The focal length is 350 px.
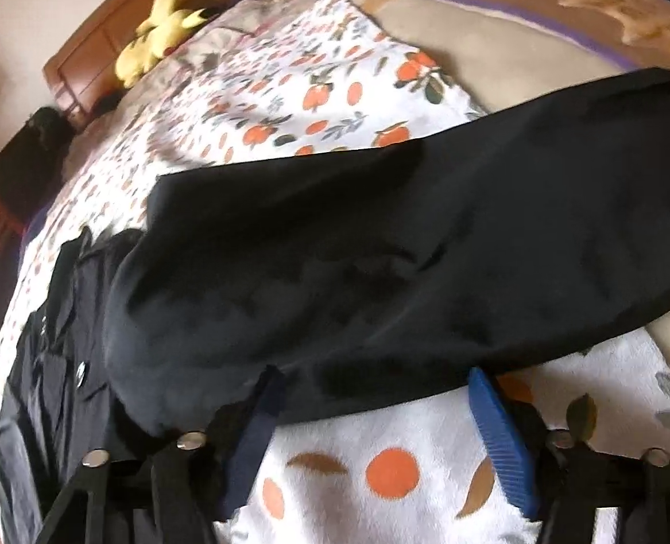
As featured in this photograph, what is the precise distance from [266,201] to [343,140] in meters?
0.104

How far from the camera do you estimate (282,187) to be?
0.168 metres

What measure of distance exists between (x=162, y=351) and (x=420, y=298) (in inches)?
4.98

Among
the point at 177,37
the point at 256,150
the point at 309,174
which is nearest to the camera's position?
the point at 309,174

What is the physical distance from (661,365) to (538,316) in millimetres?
50

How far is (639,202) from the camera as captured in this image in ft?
0.305

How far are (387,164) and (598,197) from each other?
0.098 metres

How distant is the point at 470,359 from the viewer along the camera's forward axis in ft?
0.366

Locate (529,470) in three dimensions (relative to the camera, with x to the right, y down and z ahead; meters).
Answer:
(0.040, 0.043, 0.058)

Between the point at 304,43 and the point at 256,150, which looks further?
the point at 304,43

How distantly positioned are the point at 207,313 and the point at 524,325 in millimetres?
132

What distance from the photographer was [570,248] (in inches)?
4.10

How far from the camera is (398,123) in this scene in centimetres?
21.3

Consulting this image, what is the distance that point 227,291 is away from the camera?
6.19 inches

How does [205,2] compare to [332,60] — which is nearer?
[332,60]

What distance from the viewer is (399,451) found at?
0.121m

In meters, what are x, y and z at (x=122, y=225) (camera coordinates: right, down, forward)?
(-0.283, -0.061, 0.403)

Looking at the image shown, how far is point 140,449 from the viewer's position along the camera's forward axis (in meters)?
0.163

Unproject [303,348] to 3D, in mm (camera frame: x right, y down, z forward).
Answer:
(-13, 30, 138)

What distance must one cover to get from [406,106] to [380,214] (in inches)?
4.18

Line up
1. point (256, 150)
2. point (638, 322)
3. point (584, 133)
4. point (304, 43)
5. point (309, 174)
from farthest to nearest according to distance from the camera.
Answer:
point (304, 43), point (256, 150), point (309, 174), point (584, 133), point (638, 322)

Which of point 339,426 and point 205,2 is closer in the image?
point 339,426

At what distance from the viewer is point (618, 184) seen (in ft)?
0.326
